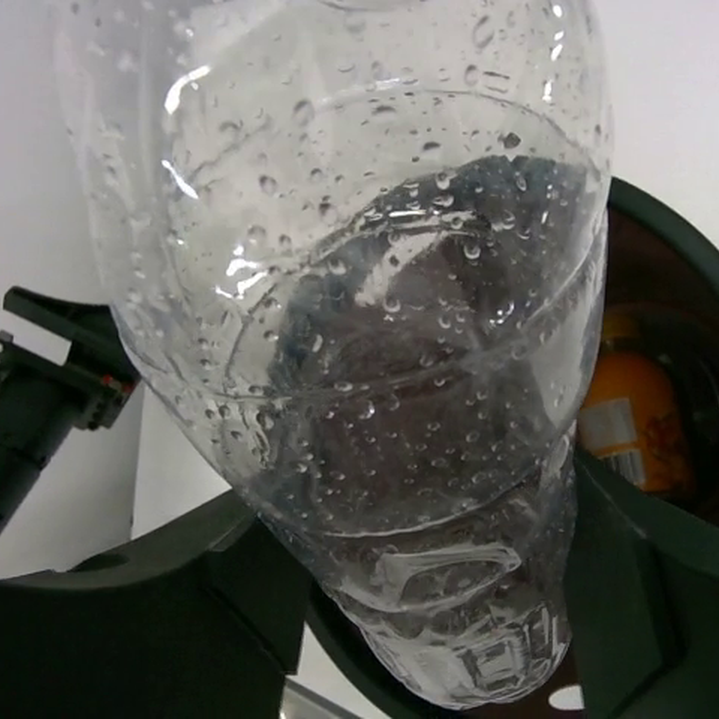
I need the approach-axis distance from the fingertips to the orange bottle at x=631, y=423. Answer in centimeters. 11.3 centimeters
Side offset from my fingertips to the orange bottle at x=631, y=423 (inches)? right by 4.3 inches
